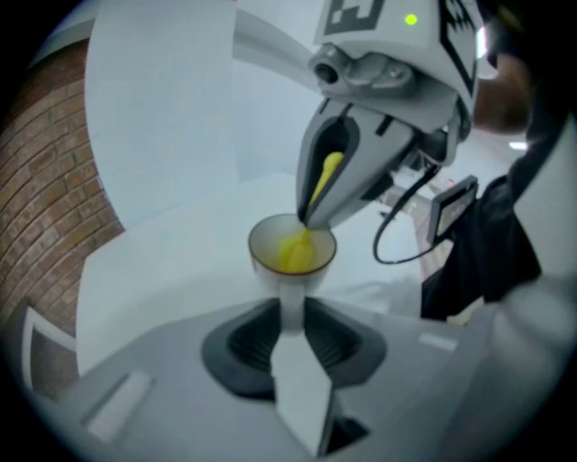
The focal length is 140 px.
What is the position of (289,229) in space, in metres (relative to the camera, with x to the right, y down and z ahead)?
(0.001, -0.001, 0.147)

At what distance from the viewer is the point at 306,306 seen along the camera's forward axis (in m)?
0.094

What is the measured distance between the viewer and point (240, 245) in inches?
9.30

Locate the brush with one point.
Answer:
(294, 251)

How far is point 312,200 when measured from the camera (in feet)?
0.372

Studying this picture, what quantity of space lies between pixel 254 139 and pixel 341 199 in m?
0.762

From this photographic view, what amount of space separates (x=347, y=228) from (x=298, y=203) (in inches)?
8.79

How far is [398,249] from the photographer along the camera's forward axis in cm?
25.0

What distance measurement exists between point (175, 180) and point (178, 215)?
111mm

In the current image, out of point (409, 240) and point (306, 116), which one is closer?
point (409, 240)

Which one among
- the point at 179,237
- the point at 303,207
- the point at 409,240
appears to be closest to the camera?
the point at 303,207

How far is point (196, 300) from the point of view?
14.8cm

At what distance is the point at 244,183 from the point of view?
0.500m

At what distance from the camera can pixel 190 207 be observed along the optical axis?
13.33 inches

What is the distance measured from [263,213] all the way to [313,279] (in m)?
0.255

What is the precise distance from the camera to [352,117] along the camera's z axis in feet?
0.223

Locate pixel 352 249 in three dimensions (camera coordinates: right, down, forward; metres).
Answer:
(0.122, 0.036, 0.246)

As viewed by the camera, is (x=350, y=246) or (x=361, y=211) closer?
(x=350, y=246)
